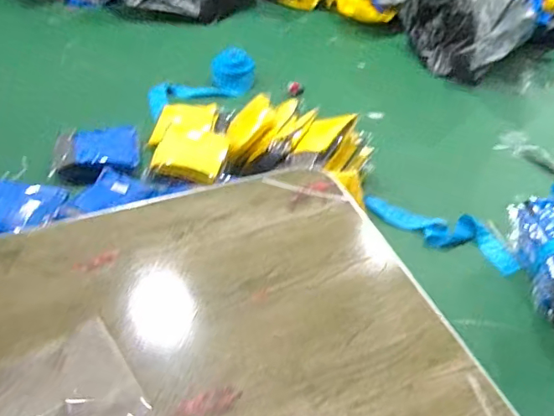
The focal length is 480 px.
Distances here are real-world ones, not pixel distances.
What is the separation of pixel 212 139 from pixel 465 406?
3.558 ft

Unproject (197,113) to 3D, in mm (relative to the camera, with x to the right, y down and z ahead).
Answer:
(-283, -337, 1738)

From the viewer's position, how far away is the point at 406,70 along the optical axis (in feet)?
7.384

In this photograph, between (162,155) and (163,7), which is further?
(163,7)

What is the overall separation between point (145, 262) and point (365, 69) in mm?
1870

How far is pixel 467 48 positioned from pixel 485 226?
1018 millimetres

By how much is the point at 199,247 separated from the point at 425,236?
0.874 m

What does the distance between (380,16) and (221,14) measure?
2.944ft

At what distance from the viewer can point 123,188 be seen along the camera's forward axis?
54.89 inches

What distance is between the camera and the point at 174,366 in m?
0.600

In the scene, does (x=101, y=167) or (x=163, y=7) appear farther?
(x=163, y=7)

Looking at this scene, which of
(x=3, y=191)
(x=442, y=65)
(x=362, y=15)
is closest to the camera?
(x=3, y=191)

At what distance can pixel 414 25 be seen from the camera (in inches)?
89.28

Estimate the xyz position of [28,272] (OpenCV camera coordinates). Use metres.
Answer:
(-0.345, 0.089, 0.690)

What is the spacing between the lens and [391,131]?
185.8cm

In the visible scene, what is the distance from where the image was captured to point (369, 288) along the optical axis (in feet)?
2.278

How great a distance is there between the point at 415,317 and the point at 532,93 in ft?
6.071

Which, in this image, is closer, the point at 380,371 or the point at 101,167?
the point at 380,371

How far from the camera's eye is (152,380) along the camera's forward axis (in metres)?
0.580

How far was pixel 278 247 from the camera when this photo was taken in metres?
0.755

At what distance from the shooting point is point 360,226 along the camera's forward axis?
0.778m

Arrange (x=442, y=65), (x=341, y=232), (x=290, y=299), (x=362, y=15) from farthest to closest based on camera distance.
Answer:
(x=362, y=15), (x=442, y=65), (x=341, y=232), (x=290, y=299)

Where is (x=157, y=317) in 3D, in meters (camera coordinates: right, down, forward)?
(-0.157, 0.145, 0.646)
